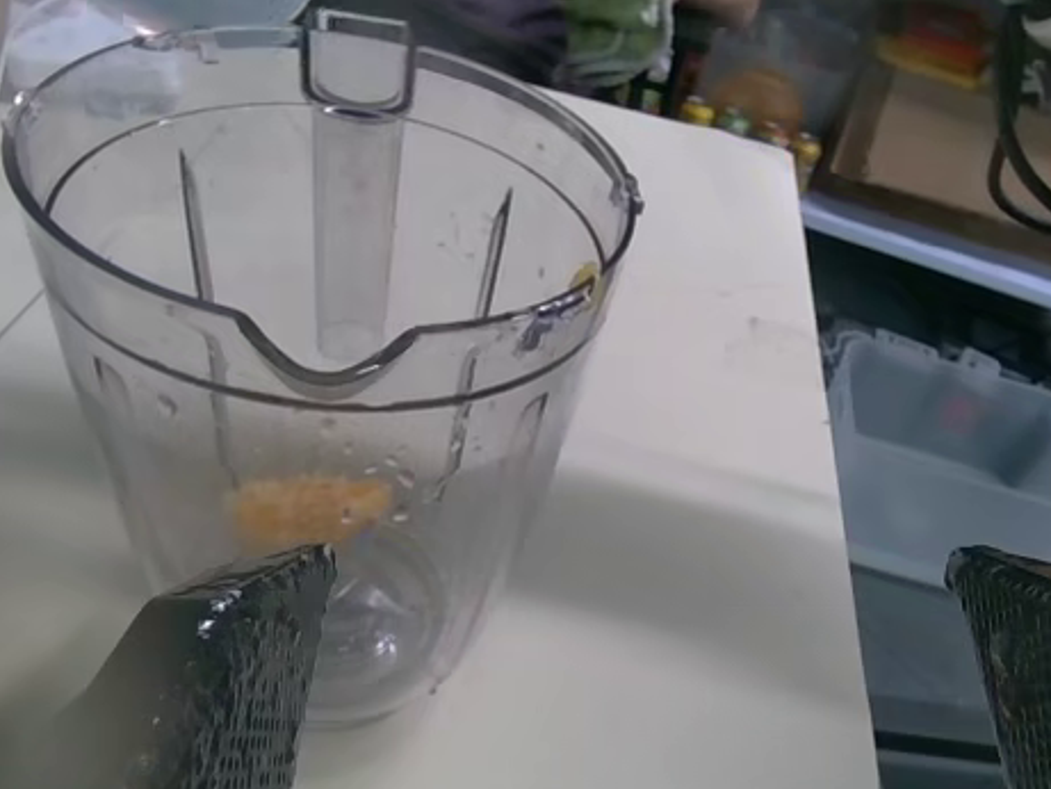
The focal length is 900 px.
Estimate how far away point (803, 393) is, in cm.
47.5
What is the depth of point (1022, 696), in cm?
8.8
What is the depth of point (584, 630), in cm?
33.2
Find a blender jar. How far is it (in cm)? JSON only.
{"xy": [329, 249], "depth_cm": 25.7}
